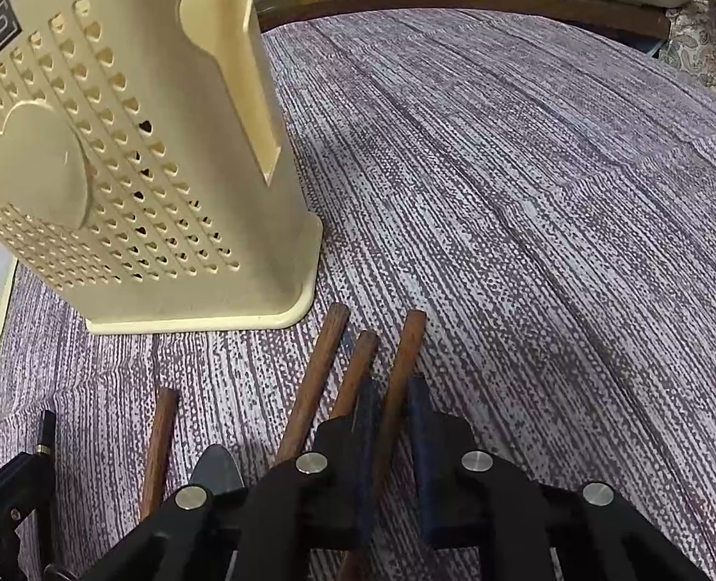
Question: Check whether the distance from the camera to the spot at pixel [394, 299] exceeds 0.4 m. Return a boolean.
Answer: false

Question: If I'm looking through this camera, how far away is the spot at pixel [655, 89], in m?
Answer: approx. 0.214 m

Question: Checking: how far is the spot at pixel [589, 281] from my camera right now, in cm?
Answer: approx. 13.6 cm

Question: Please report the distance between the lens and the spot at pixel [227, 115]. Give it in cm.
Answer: approx. 9.2 cm

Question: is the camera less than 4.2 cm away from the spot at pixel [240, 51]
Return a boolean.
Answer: false

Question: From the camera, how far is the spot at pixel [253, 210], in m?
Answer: approx. 0.115 m

